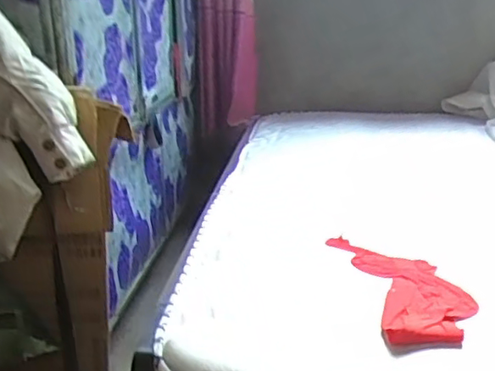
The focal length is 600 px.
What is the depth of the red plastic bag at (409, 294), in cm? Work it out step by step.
Edge pixels: (326, 241), (461, 344)
Actual span ≈ 24.8 cm
Span in pixels = √((461 − 326)² + (344 − 241)²) = 170 px
Depth = focal length × actual span ÷ span in pixels = 600 × 24.8 ÷ 170 = 87.5 cm
